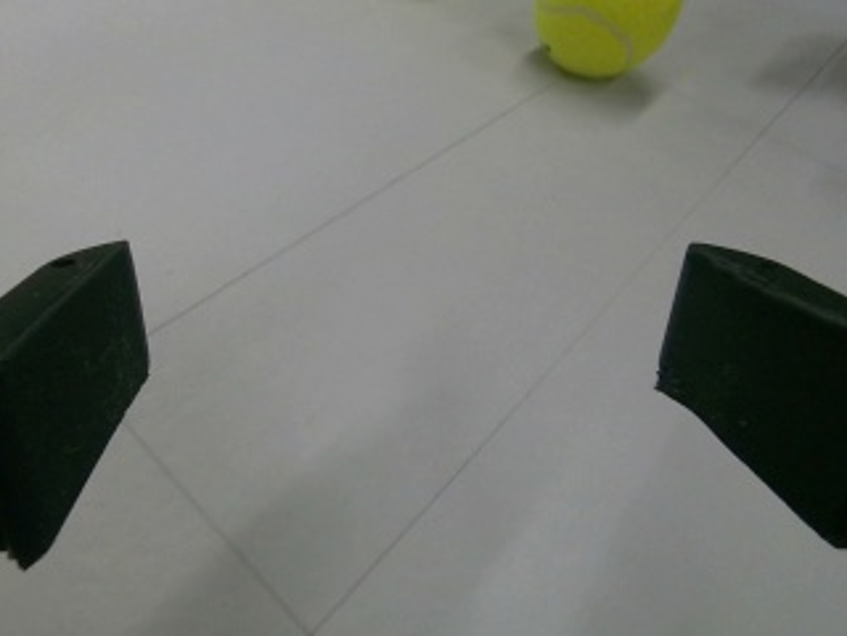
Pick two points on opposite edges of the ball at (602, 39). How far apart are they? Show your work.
Actual size ≈ 5.9 cm
Edge pixels: (538, 39), (668, 39)
Size in the image = 668 − 538 = 130 px
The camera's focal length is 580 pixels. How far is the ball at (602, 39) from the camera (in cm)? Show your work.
Depth = focal length × actual size ÷ size in the image = 580 × 5.9 ÷ 130 = 26.3 cm
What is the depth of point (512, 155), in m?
0.25
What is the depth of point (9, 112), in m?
0.22
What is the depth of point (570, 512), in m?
0.15
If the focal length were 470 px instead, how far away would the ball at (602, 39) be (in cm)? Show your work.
Depth = focal length × actual size ÷ size in the image = 470 × 5.9 ÷ 130 = 21.3 cm
